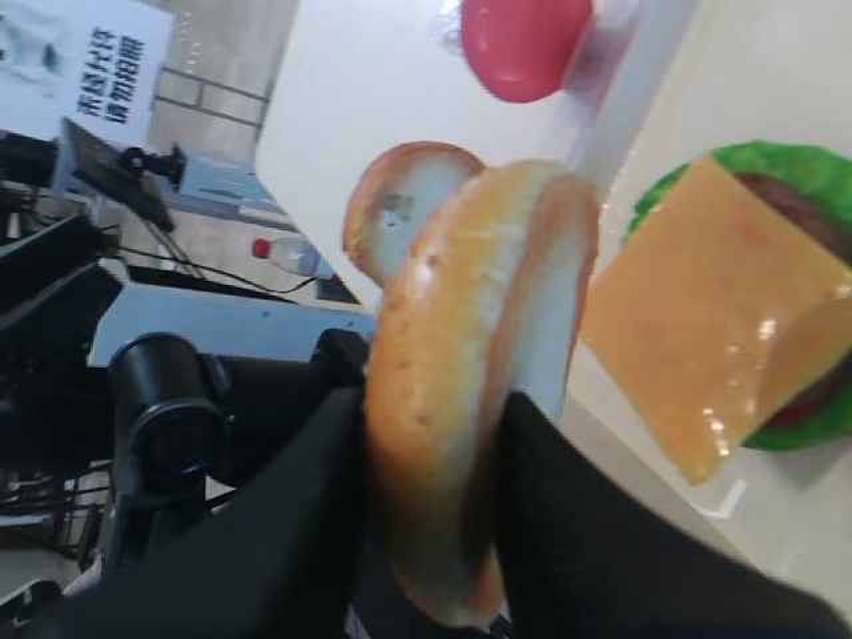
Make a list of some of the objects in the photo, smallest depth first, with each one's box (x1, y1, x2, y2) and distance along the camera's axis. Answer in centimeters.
- brown burger patty: [735, 172, 852, 427]; 22.4 cm
- red tomato: [764, 355, 852, 429]; 22.9 cm
- orange cheese slice: [582, 157, 852, 482]; 22.9 cm
- green lettuce: [626, 140, 852, 451]; 23.5 cm
- red tomato: [462, 0, 594, 103]; 32.4 cm
- white sign: [0, 0, 173, 145]; 241.1 cm

